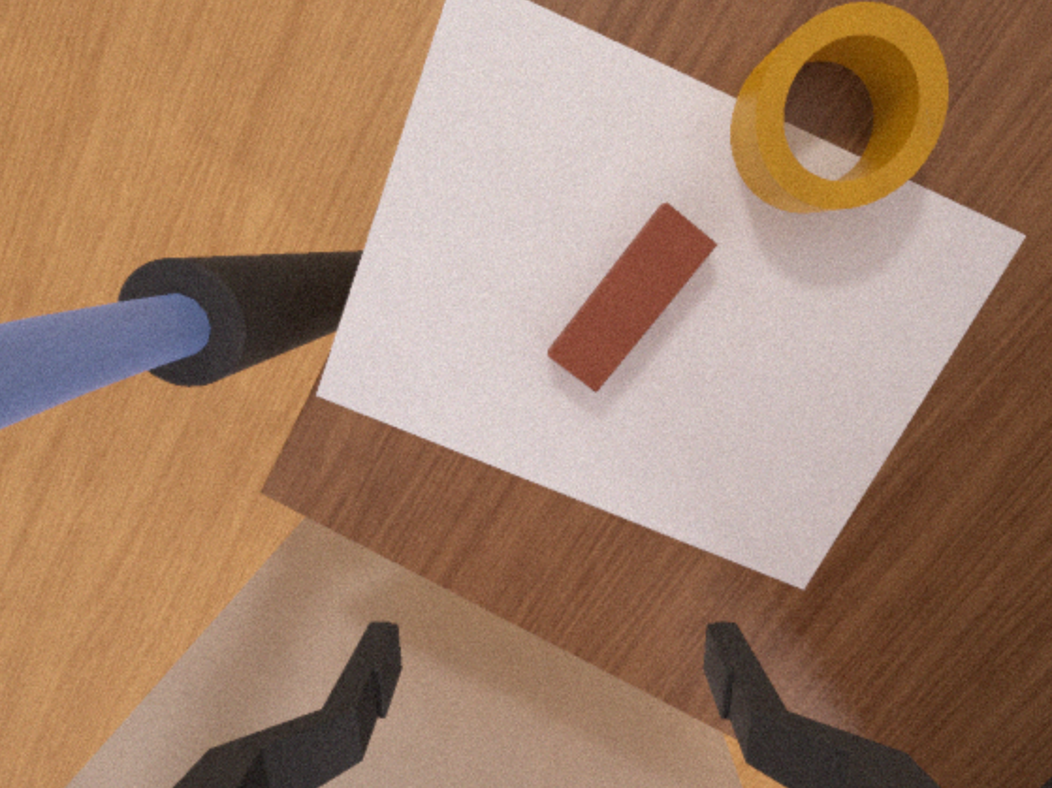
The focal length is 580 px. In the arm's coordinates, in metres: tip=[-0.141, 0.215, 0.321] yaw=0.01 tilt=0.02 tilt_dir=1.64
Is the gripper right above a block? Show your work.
Block: pixel (631, 296)
Going straight down, the gripper lands at: (549, 388)
Error right in the picture ≈ 0.056 m
Error up in the picture ≈ 0.068 m
Picture right, in the arm's axes = (cos(yaw), sin(yaw)) = (cos(0.01), sin(0.01)) = (1.000, 0.010)
Picture up, in the arm's axes = (-sin(yaw), cos(yaw)) = (-0.010, 1.000)
Move = error right · picture right + error up · picture up = 0.056 · (1.000, 0.010) + 0.068 · (-0.010, 1.000) = (0.055, 0.069) m
Target = tip + move = (-0.141, 0.215) + (0.055, 0.069) = (-0.086, 0.284) m
Length of the move = √(0.055² + 0.069²) = 0.088 m
Lined up (within 0.02 m)? 0.088 ≥ 0.02, so no
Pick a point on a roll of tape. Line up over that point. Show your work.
Roll of tape: pixel (894, 93)
Going straight down, the gripper lands at: (549, 388)
Error right in the picture ≈ 0.210 m
Error up in the picture ≈ 0.187 m
Picture right, in the arm's axes = (cos(yaw), sin(yaw)) = (cos(0.01), sin(0.01)) = (1.000, 0.010)
Picture up, in the arm's axes = (-sin(yaw), cos(yaw)) = (-0.010, 1.000)
Move = error right · picture right + error up · picture up = 0.210 · (1.000, 0.010) + 0.187 · (-0.010, 1.000) = (0.208, 0.189) m
Target = tip + move = (-0.141, 0.215) + (0.208, 0.189) = (0.067, 0.404) m
Length of the move = √(0.208² + 0.189²) = 0.281 m
Lined up before the move (within 0.02 m)? 0.281 ≥ 0.02, so no
